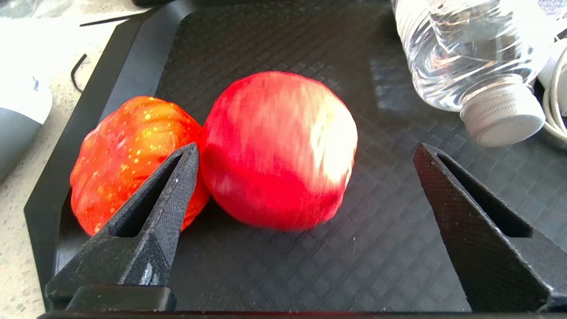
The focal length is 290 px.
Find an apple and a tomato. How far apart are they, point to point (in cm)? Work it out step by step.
Apple: pixel (279, 150), depth ≈ 12.5 cm
Tomato: pixel (128, 155), depth ≈ 14.3 cm
Offset across the image ≈ 7.5 cm
Depth offset = 14.3 − 12.5 = 1.8 cm
Straight-line distance = √(offset across the image² + depth offset²) = √(7.5² + 1.8²) = 7.7 cm
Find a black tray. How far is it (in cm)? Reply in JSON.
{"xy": [266, 35], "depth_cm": 27.6}
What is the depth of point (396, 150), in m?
0.200
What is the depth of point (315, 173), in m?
0.125
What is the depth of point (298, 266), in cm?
17.3
